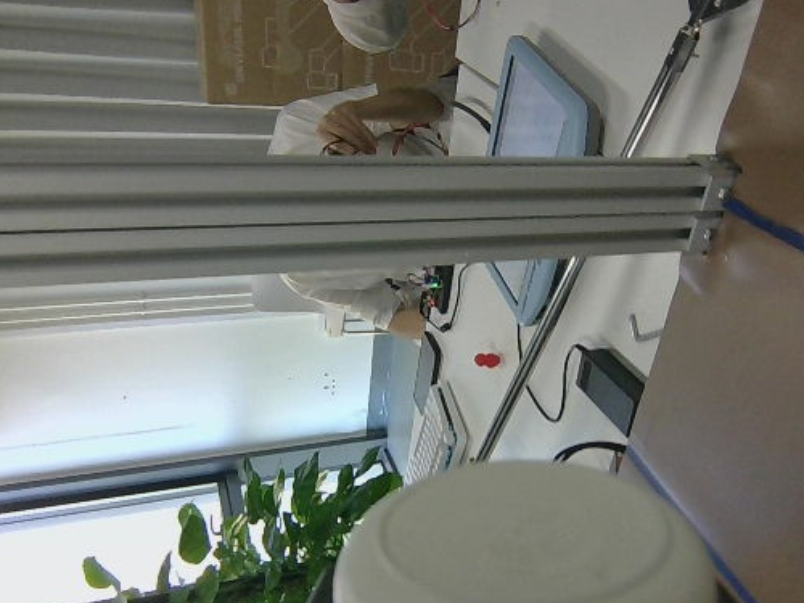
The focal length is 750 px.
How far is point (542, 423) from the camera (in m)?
0.97
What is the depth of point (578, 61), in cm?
82.9
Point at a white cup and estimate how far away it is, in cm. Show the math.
Location: (504, 586)
Edges: (335, 587), (714, 587)
Size in the image = 714 - 335 = 379 px
Real size ~ 5.7 cm
Distance = focal length * real size / size in the image = 750 * 5.7 / 379 = 11.3 cm
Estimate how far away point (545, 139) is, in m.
0.85
